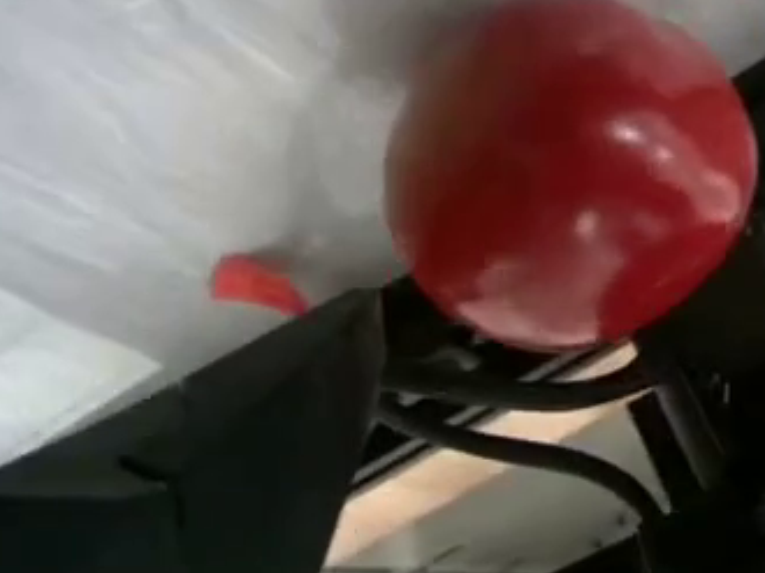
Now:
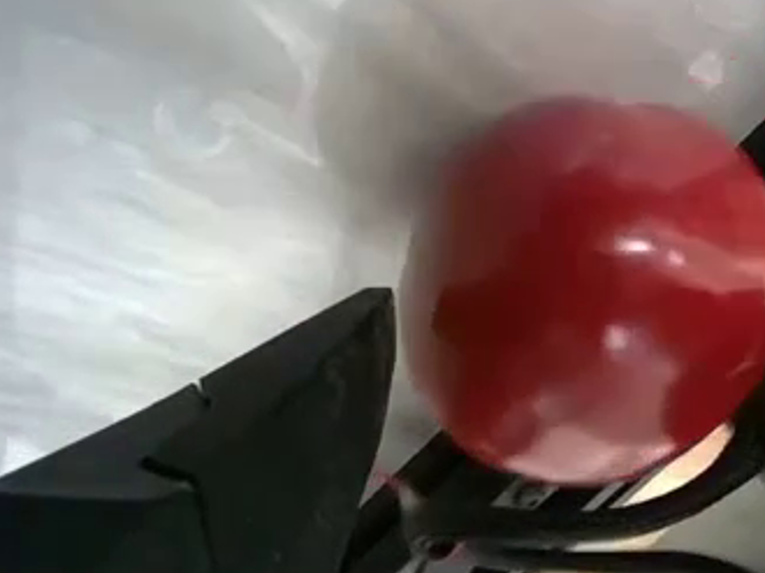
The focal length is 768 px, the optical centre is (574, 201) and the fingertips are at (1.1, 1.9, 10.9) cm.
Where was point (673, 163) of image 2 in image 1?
[675, 70]
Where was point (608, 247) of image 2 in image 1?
[605, 130]
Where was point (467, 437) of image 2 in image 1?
[430, 282]
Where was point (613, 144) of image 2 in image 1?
[625, 39]
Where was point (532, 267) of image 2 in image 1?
[530, 135]
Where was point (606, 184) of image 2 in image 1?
[615, 72]
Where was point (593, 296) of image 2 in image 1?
[579, 174]
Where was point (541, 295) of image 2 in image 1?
[532, 164]
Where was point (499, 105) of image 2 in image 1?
out of view
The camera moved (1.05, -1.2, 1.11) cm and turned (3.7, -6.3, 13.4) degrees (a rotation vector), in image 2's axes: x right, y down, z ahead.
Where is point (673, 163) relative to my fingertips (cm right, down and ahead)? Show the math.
Same point in image 1: (675, 70)
Lens distortion: small
Without the rotation = (675, 70) rotated by (-3.7, 6.3, -13.4) degrees = (732, 88)
Parallax in y = 88 - 163 = -75 px
Pixels from centre = 88 - 201 = -113 px
Depth = (focal length × move down - pixels from centre × move ahead) / parallax = (768 × (-1.2) - (-113) × 1.11) / (-75) = (-921.6 - (-125.43)) / (-75) = -796.17 / (-75) = 10.6 cm
Right of the camera = (x - centre x) × depth / focal length = (673 - 574) × 10.6 / 768 = 1.4 cm
Down from the camera = (y - centre y) × depth / focal length = (163 - 201) × 10.6 / 768 = -0.5 cm
Offset = (right, down, depth) - fingertips = (1.4, -0.5, 10.6) - (1.1, 1.9, 10.9) = (0.3, -2.4, -0.3) cm
Between the fingers? no
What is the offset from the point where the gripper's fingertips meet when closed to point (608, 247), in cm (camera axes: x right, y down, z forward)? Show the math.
Same point in image 1: (605, 130)
Lens distortion: small
Without the rotation = (605, 130) rotated by (-3.7, 6.3, -13.4) degrees = (678, 164)
Parallax in y = 164 - 247 = -83 px
Pixels from centre = 164 - 201 = -37 px
Depth = (focal length × move down - pixels from centre × move ahead) / parallax = (768 × (-1.2) - (-37) × 1.11) / (-83) = (-921.6 - (-41.07)) / (-83) = -880.53 / (-83) = 10.6 cm
Right of the camera = (x - centre x) × depth / focal length = (608 - 574) × 10.6 / 768 = 0.5 cm
Down from the camera = (y - centre y) × depth / focal length = (247 - 201) × 10.6 / 768 = 0.6 cm
Offset = (right, down, depth) - fingertips = (0.5, 0.6, 10.6) - (1.1, 1.9, 10.9) = (-0.6, -1.3, -0.3) cm
Between the fingers? maybe
